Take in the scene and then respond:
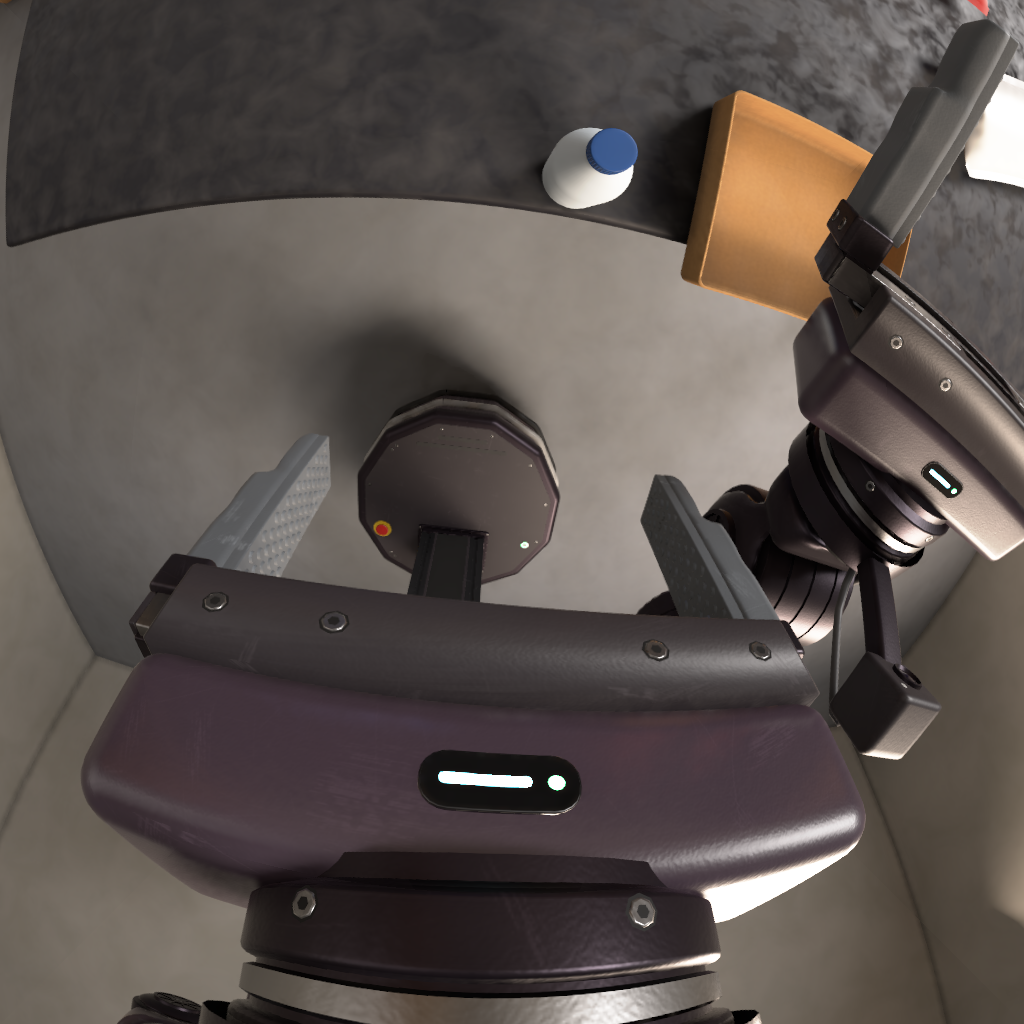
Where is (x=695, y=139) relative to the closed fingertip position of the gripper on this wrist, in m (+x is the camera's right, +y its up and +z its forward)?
(0.201, 0.382, 0.219)

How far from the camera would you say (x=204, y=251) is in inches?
40.85

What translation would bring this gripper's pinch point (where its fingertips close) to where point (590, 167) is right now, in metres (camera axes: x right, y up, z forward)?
(0.063, 0.233, 0.119)

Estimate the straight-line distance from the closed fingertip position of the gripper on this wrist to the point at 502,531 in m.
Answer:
1.082

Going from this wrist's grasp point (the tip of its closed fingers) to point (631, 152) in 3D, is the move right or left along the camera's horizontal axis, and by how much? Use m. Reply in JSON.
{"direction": "right", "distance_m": 0.084}

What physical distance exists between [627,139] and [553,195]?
16.9 centimetres

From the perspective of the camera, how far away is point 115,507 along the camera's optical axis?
1498mm

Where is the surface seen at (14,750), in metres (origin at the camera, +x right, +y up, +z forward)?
(-2.456, -1.177, 1.270)

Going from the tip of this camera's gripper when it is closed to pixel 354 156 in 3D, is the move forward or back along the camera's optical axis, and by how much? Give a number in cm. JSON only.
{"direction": "forward", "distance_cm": 23.1}

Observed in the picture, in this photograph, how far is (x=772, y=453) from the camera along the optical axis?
4.611ft

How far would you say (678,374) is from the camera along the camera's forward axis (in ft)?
4.179

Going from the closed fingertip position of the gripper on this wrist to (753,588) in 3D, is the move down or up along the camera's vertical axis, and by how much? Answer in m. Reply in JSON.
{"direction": "down", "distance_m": 0.031}

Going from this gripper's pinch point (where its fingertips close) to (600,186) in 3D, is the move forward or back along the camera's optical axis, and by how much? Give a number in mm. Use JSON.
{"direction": "forward", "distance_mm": 142}

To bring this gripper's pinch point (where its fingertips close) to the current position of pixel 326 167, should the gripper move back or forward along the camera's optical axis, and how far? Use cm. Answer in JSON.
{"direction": "forward", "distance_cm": 23.5}

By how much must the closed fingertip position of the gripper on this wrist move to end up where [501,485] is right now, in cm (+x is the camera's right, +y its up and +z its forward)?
(-1.8, 5.3, 100.6)

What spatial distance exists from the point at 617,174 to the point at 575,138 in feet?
0.153

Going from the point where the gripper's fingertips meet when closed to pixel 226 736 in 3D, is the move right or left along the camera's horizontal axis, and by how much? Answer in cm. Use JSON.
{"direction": "left", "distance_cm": 2.8}

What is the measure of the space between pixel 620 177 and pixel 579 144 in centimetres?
4.0

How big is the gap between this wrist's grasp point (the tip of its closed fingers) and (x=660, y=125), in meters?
0.473

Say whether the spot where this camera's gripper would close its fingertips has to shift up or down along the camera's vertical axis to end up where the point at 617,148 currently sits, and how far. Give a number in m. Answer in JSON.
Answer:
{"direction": "up", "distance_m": 0.223}
